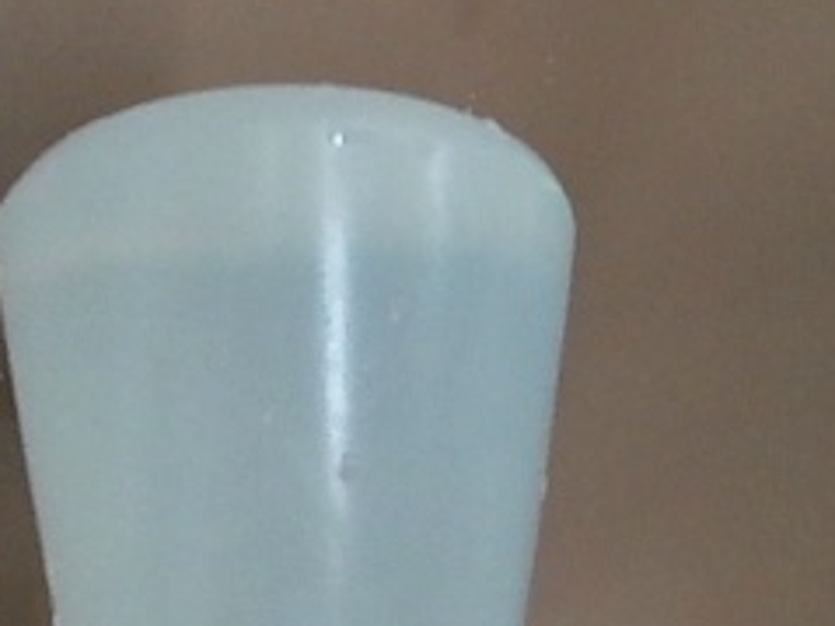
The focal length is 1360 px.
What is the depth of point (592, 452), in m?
0.521
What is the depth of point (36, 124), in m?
0.327
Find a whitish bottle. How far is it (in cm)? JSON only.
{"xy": [298, 568], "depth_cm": 12.4}
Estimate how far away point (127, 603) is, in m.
0.125
